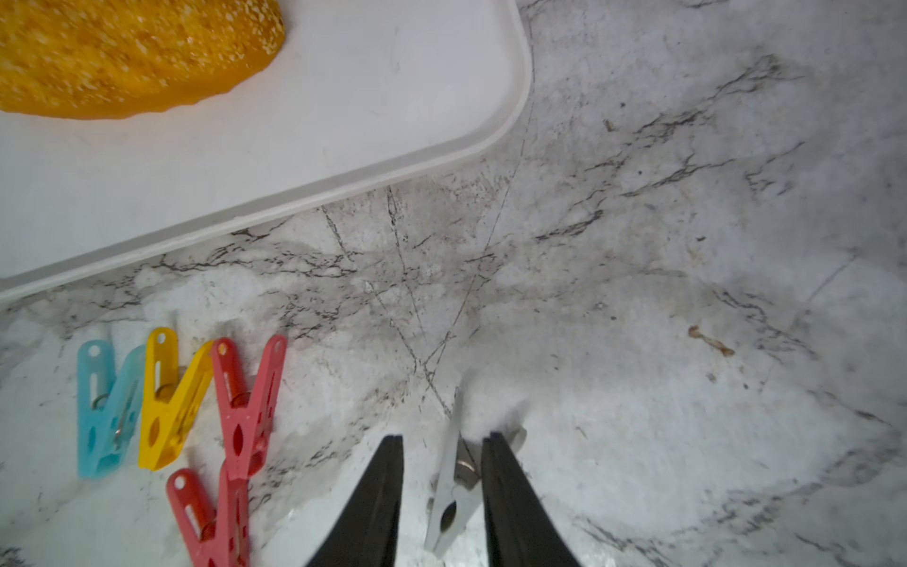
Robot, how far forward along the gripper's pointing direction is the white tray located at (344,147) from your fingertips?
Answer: I'd say 3.7 inches.
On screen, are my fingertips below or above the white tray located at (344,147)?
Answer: The fingertips appear below the white tray located at (344,147) in the picture.
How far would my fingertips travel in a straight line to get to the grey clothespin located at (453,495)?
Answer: Roughly 2.0 inches.
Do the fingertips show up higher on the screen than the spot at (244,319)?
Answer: No.
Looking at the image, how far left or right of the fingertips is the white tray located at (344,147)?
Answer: About 1.8 inches to the left, I think.
